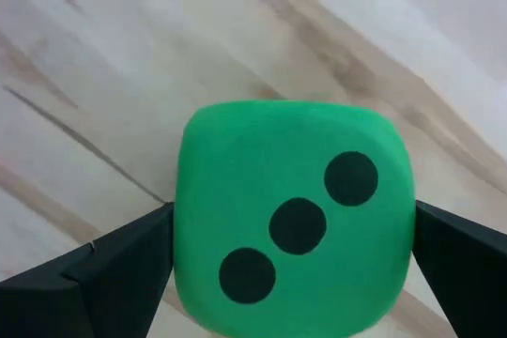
the green die left-right offset relative to the gripper - 0.4 centimeters to the left
Vertical gripper aim correction toward the green die (wrist cam) - up
